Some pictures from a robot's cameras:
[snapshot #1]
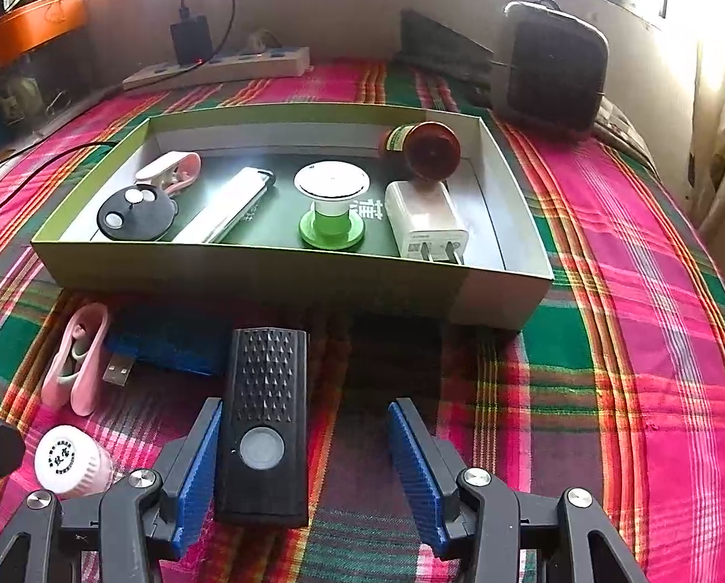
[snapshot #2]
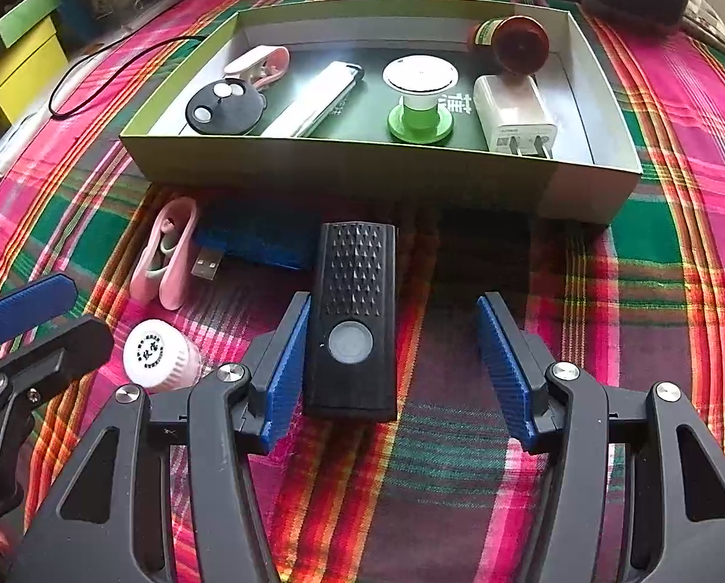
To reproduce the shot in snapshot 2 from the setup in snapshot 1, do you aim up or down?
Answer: down
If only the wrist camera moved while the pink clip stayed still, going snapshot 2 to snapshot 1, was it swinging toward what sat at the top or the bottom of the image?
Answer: the top
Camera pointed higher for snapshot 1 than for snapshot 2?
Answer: yes
